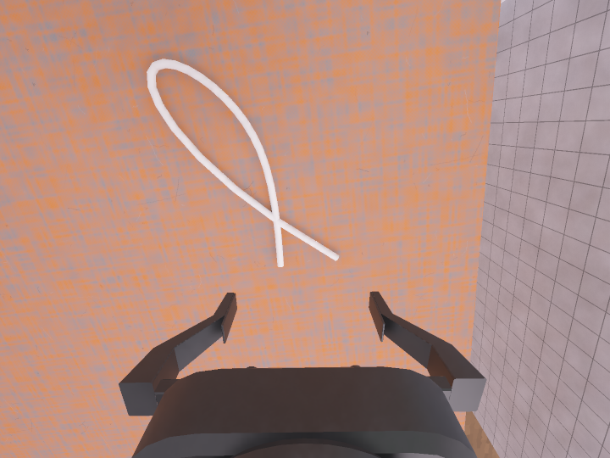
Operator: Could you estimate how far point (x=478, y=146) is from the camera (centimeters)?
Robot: 22.1 cm.
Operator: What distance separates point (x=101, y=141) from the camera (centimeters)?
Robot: 21.7 cm.
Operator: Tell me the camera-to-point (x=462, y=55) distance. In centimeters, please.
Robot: 19.9 cm.
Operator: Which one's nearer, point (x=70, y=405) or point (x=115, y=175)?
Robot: Point (x=115, y=175).
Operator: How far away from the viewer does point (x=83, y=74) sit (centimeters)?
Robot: 20.2 cm.
